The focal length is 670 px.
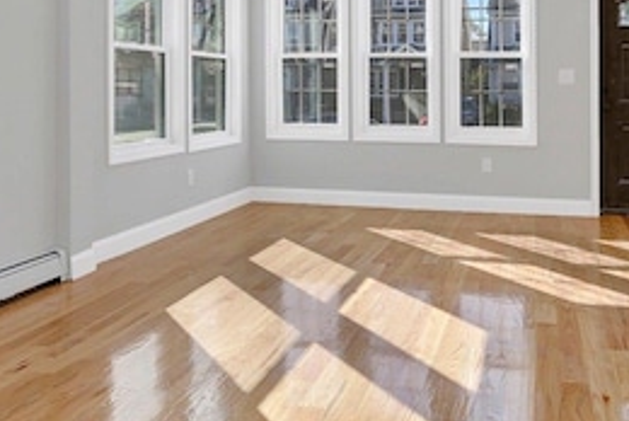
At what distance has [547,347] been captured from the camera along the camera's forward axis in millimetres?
3002

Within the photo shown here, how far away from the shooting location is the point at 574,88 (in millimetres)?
5610

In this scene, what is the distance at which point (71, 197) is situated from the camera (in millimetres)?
4358

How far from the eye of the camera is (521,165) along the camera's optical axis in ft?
19.4

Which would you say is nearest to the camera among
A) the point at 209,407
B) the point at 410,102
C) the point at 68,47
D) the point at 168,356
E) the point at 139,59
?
the point at 209,407

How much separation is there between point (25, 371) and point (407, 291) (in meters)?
1.86

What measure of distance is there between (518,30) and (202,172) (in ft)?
10.0

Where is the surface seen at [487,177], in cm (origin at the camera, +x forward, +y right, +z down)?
(606, 161, -31)

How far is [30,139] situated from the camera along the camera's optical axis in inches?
162

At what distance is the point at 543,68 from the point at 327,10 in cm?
213

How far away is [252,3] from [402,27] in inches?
59.1

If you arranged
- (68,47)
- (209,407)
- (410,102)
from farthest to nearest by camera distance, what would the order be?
(410,102) > (68,47) > (209,407)

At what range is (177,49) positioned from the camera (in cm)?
537

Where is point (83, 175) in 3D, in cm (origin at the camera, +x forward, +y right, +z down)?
(445, -138, -26)

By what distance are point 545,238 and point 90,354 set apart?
3242mm

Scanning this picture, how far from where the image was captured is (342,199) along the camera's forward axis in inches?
258

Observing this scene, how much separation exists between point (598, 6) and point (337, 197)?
9.84 feet

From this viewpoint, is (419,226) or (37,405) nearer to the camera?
(37,405)

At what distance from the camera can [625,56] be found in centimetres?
547

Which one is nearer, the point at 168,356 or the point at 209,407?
the point at 209,407

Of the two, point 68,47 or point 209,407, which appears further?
point 68,47

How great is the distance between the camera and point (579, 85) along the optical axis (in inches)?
220

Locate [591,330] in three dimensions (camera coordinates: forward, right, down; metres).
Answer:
(3.17, 1.32, 0.56)
